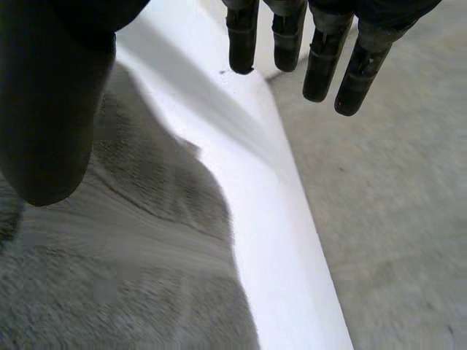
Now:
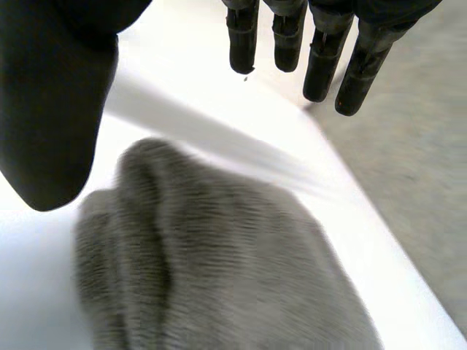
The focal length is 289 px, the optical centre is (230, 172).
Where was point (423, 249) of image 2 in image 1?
[336, 236]
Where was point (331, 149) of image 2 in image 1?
[281, 127]
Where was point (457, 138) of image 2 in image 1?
[391, 144]
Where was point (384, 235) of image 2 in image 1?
[306, 218]
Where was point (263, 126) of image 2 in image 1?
[219, 84]
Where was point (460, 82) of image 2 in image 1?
[408, 93]
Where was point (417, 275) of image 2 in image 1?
[324, 258]
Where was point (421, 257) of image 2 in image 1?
[332, 243]
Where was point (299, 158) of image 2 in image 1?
[247, 126]
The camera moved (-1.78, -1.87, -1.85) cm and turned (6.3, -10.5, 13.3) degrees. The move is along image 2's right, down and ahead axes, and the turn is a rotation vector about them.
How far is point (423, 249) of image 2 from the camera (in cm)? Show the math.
Match in image 1: (336, 236)
Lens distortion: small
Without the rotation = (336, 236) rotated by (-6.3, 10.5, -13.3) degrees = (423, 242)
Disparity in y = 242 - 249 = -7 px, too small to triangulate
Depth by eye ≈ 57.7 cm
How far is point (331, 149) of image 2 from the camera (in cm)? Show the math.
Match in image 1: (281, 127)
Lens distortion: small
Without the rotation = (281, 127) rotated by (-6.3, 10.5, -13.3) degrees = (328, 140)
Disparity in y = 140 - 149 = -9 px, too small to triangulate
Depth by eye ≈ 76.8 cm
